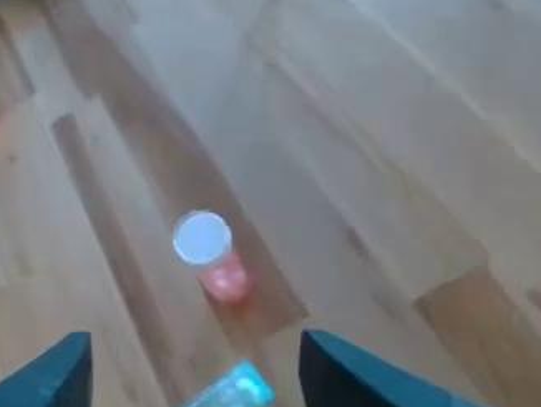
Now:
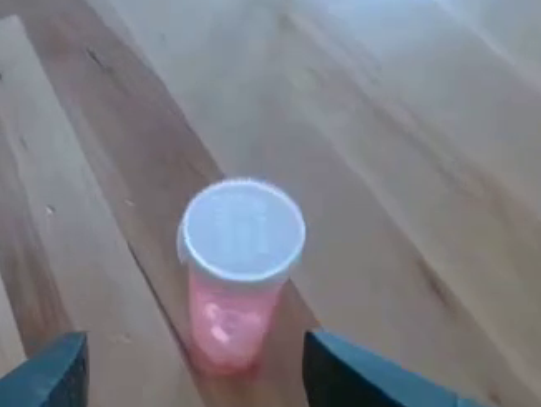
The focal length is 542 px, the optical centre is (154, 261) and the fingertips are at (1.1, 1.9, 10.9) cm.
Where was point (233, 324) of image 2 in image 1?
[230, 278]
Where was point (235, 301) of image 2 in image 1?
[227, 266]
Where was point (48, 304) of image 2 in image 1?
[137, 282]
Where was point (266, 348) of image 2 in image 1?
[252, 288]
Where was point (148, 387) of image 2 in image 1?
[189, 317]
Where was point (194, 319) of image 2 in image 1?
[208, 279]
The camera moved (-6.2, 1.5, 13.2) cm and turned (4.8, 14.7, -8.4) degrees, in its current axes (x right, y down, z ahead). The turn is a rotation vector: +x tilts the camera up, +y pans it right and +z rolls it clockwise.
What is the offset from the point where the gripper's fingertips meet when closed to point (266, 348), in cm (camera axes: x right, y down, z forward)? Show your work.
In image 1: (252, 288)
Lens distortion: small
Corrected for the turn = (252, 288) rotated by (-4.8, -14.7, 8.4) degrees = (104, 337)
Parallax in x = 104 − 266 = -162 px
Pixels from centre = 104 − 154 = -50 px
Depth = (focal length × move right − pixels from centre × move ahead) ÷ parallax = (542 × (-6.2) − (-50) × 13.2) ÷ (-162) = (-3360.4 − (-660)) ÷ (-162) = -2700.4 ÷ (-162) = 16.7 cm
Right of the camera = (x − centre x) × depth ÷ focal length = (266 − 154) × 16.7 ÷ 542 = 3.5 cm
Down from the camera = (y − centre y) × depth ÷ focal length = (348 − 261) × 16.7 ÷ 542 = 2.7 cm
Offset = (right, down, depth) − fingertips = (3.5, 2.7, 16.7) − (1.1, 1.9, 10.9) = (2.4, 0.8, 5.8) cm
Between the fingers? no
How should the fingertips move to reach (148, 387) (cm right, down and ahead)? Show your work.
In image 1: (189, 317)
Lens distortion: small
Corrected for the turn = (189, 317) rotated by (-4.8, -14.7, 8.4) degrees = (36, 359)
Parallax in x = 36 − 148 = -112 px
Pixels from centre = 36 − 154 = -118 px
Depth = (focal length × move right − pixels from centre × move ahead) ÷ parallax = (542 × (-6.2) − (-118) × 13.2) ÷ (-112) = (-3360.4 − (-1557.6)) ÷ (-112) = -1802.8 ÷ (-112) = 16.1 cm
Right of the camera = (x − centre x) × depth ÷ focal length = (148 − 154) × 16.1 ÷ 542 = -0.2 cm
Down from the camera = (y − centre y) × depth ÷ focal length = (387 − 261) × 16.1 ÷ 542 = 3.7 cm
Offset = (right, down, depth) − fingertips = (-0.2, 3.7, 16.1) − (1.1, 1.9, 10.9) = (-1.3, 1.8, 5.2) cm
Between the fingers? no
